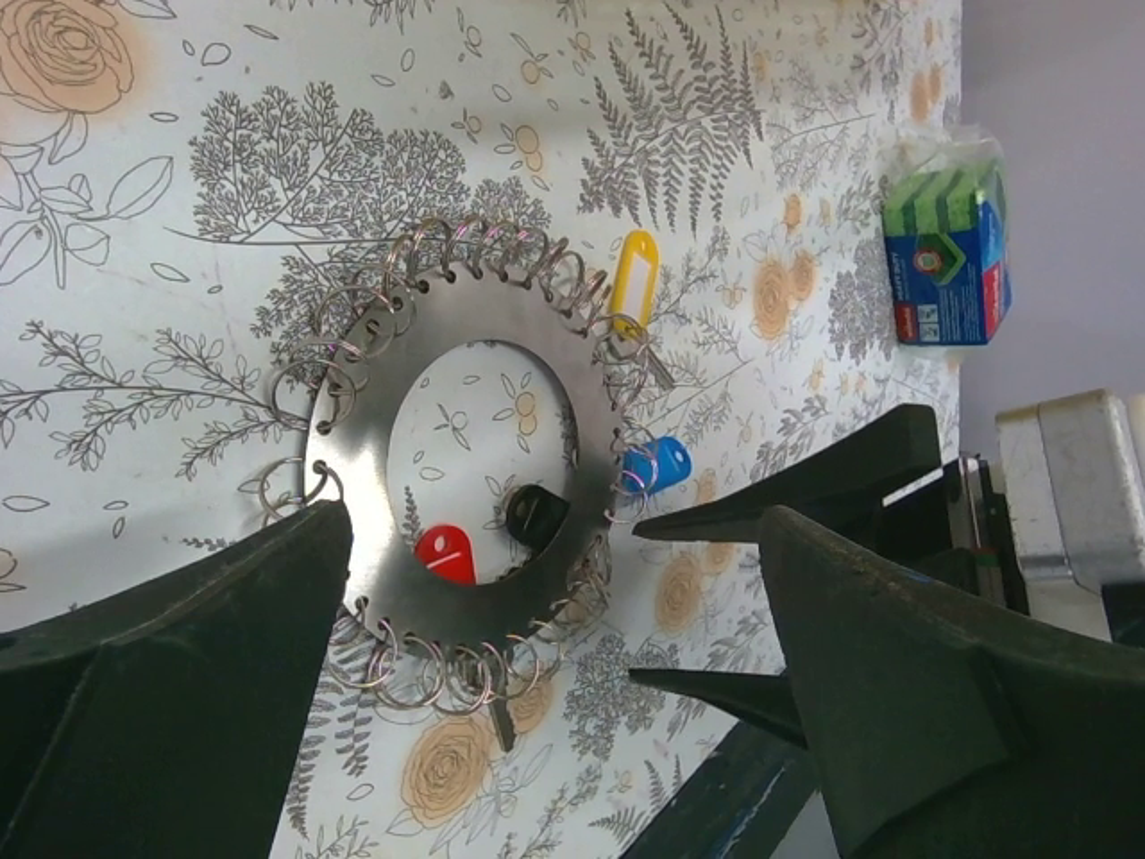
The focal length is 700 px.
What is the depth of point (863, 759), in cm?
9.9
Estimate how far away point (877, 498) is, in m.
0.228
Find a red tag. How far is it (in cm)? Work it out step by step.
Position in the image: (442, 550)
Edges: (439, 527), (448, 578)
Size in pixels = sqrt((448 - 439)^2 + (578 - 527)^2) = 52 px
True size: about 1.8 cm
Depth = focal length * true size / size in pixels = 700 * 1.8 / 52 = 24.2 cm
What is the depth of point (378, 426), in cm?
21.9
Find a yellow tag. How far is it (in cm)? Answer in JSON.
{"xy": [637, 269], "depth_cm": 30.3}
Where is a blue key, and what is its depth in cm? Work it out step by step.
Position in the image: (673, 464)
Edges: (645, 445), (663, 489)
Size in pixels = sqrt((663 - 645)^2 + (489 - 445)^2) = 48 px
True size: about 2.1 cm
Depth = focal length * true size / size in pixels = 700 * 2.1 / 48 = 30.6 cm
